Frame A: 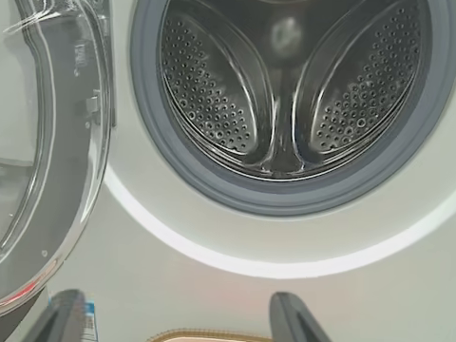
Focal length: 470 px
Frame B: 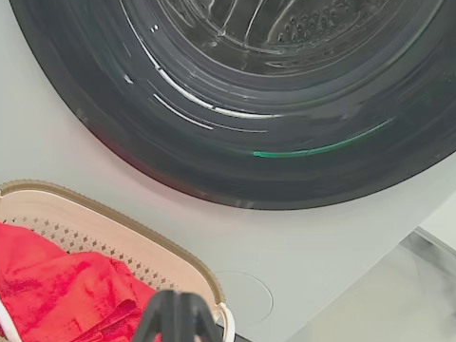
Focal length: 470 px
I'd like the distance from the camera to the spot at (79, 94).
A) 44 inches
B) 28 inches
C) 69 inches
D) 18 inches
D
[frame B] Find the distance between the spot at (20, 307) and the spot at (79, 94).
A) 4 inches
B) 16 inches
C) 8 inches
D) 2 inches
C
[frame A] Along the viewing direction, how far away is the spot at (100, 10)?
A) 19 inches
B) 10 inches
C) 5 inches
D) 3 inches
A
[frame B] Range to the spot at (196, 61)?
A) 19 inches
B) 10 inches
A
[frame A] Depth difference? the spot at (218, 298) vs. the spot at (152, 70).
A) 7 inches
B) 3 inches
B
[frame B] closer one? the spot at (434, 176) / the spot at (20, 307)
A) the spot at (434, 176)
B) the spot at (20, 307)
B
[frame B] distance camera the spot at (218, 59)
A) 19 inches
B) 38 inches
A
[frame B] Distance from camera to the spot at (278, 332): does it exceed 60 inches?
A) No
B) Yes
A
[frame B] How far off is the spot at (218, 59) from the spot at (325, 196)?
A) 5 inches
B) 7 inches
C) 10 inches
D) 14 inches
B
